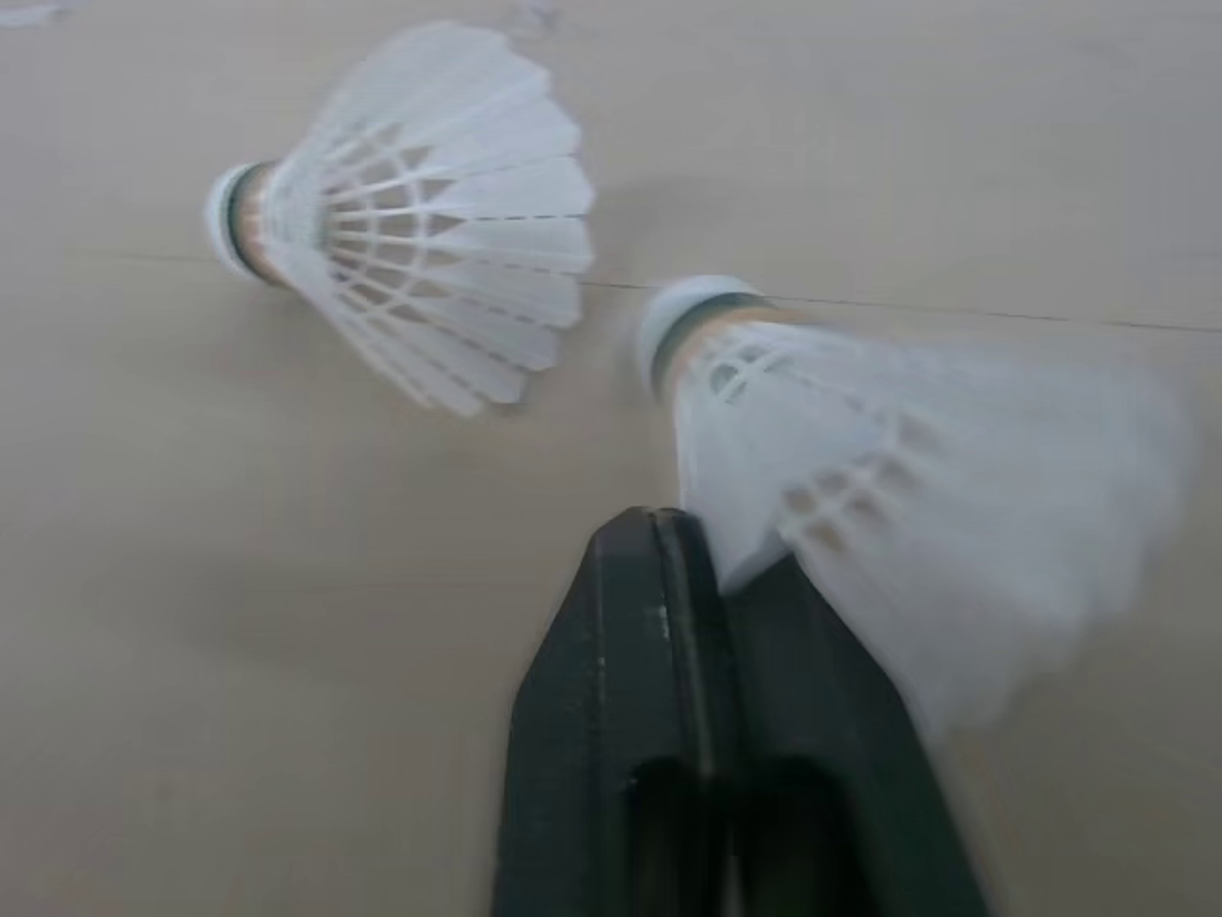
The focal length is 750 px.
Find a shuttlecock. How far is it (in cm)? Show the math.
Pixel: (422, 214)
Edge pixels: (342, 333), (533, 66)
Span in pixels = √((533 - 342)² + (333 - 66)²) = 328 px
True span ≈ 6.5 cm
Distance from the camera = focal length · true span / span in pixels = 750 · 6.5 / 328 = 14.9 cm
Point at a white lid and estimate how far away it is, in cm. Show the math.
Pixel: (684, 295)
Edge pixels: (638, 354), (728, 276)
Span in pixels = √((728 - 638)² + (354 - 276)²) = 119 px
True span ≈ 2.1 cm
Distance from the camera = focal length · true span / span in pixels = 750 · 2.1 / 119 = 13.2 cm
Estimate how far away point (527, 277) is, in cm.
14.5
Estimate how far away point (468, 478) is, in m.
0.12
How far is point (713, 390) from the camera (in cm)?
11.2
